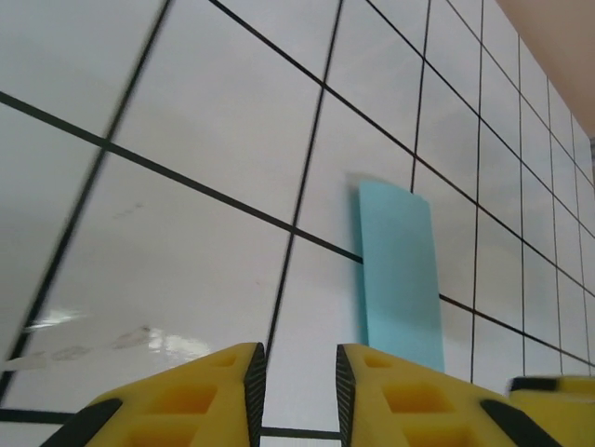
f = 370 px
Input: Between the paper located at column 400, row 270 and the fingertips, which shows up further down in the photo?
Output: the fingertips
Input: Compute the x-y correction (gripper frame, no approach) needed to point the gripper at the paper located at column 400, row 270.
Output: right by 70 millimeters and down by 69 millimeters
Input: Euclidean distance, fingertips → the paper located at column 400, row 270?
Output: 177 millimeters
